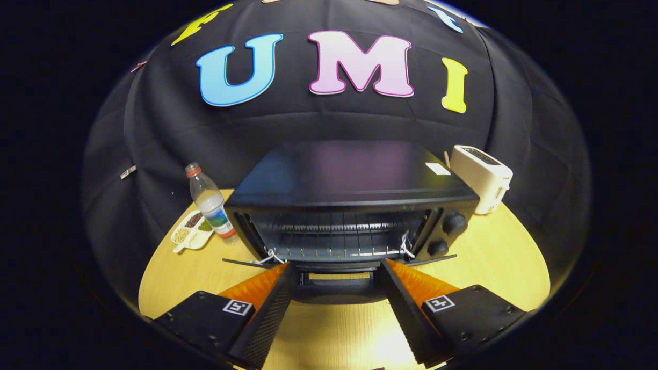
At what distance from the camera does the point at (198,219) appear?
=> 39.6 cm.
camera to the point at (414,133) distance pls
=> 59.5 cm.
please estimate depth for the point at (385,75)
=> 46.6 cm.
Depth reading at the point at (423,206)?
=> 18.3 cm.
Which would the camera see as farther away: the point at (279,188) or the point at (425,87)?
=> The point at (425,87).
